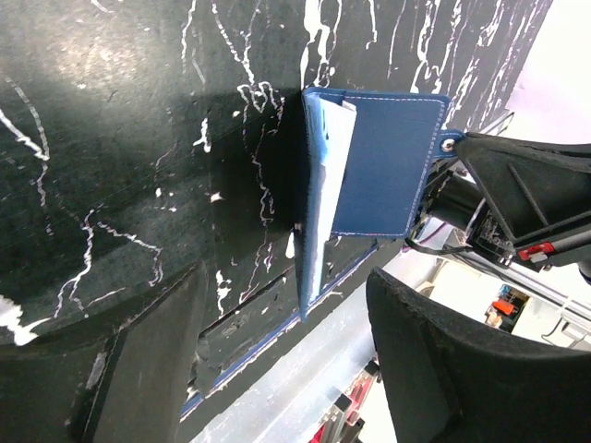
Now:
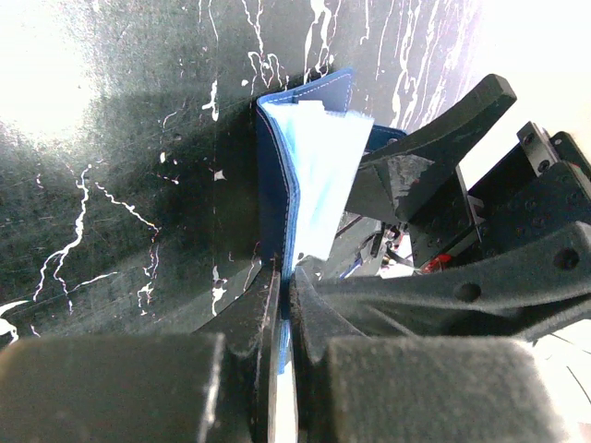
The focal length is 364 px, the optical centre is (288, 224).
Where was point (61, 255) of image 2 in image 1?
[74, 281]
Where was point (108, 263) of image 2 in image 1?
[116, 282]
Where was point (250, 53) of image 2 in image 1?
[240, 87]
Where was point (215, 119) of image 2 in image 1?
[208, 151]
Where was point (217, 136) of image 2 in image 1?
[211, 164]
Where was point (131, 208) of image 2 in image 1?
[133, 237]
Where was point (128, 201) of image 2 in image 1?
[130, 232]
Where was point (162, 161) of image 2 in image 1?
[158, 195]
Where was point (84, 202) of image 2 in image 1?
[90, 239]
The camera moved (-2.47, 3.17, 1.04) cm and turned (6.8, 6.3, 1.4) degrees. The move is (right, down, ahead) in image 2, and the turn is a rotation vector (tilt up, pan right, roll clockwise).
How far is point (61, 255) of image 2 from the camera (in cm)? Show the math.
In image 1: (74, 281)
Lens distortion: small
With the camera's turn undone = (74, 281) rotated by (-6.8, -6.3, -1.4) degrees = (11, 339)
Shift in y = 339 - 255 = 84 px
Pixels from centre = 339 - 224 = 115 px
Depth = (focal length × move down - pixels from centre × move ahead) / shift = (364 × 3.17 - 115 × 1.04) / 84 = (1153.88 - 119.6) / 84 = 1034.28 / 84 = 12.3 cm
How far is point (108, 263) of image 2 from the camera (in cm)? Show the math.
In image 1: (116, 282)
Lens distortion: small
With the camera's turn undone = (116, 282) rotated by (-6.8, -6.3, -1.4) degrees = (60, 338)
Shift in y = 338 - 263 = 75 px
Pixels from centre = 338 - 224 = 114 px
Depth = (focal length × move down - pixels from centre × move ahead) / shift = (364 × 3.17 - 114 × 1.04) / 75 = (1153.88 - 118.56) / 75 = 1035.32 / 75 = 13.8 cm
